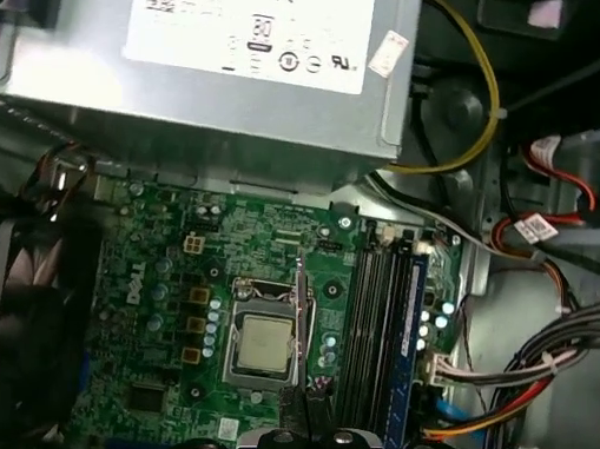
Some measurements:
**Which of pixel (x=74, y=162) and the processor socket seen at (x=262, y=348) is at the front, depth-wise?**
Pixel (x=74, y=162).

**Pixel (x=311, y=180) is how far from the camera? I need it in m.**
0.24 m.

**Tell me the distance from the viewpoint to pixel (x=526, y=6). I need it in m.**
0.17 m.

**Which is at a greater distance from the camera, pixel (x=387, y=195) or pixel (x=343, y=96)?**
Pixel (x=387, y=195).

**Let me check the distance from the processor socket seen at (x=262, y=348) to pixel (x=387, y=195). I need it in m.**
0.12 m.

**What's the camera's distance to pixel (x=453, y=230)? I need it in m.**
0.30 m.

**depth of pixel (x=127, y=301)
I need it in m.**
0.28 m.

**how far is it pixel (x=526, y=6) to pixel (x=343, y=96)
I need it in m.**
0.08 m.

